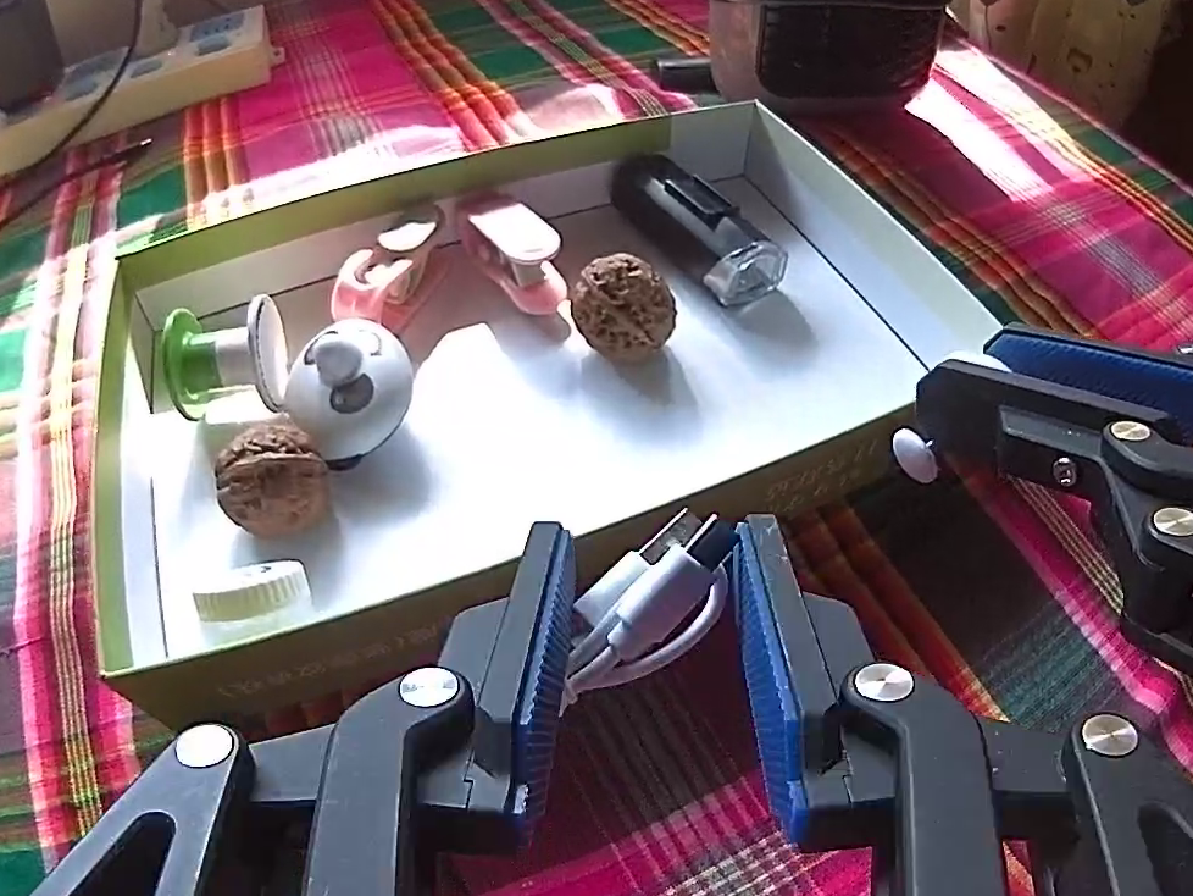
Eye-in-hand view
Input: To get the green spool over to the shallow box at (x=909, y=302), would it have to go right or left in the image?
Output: Right
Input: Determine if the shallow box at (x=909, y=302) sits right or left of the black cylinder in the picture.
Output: Right
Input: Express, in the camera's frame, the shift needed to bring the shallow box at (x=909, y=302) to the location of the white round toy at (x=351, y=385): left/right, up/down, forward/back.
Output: 16.2cm left; 2.5cm down; 4.5cm back
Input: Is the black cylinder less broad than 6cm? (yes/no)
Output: Yes
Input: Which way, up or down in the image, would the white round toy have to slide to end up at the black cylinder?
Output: Up
